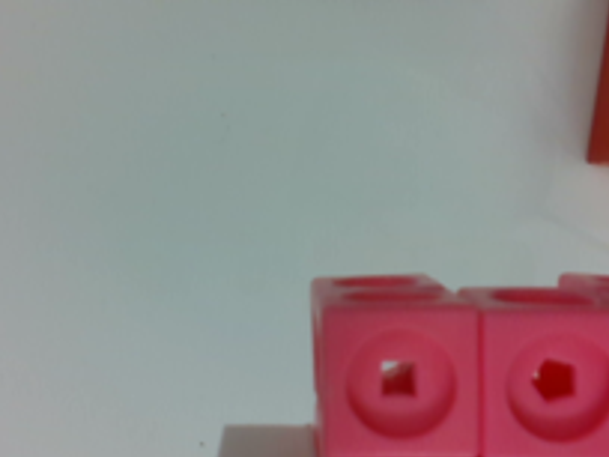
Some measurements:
### Need depth of point (x=216, y=138) from the camera. I need it in meters. Digits only.
0.273

### How far off is point (x=440, y=13) from whoever took this picture? I need it in meters. Digits only.
0.271

### Looking at this photo, what's the depth of point (x=506, y=252)? I need it in meters. Digits only.
0.275

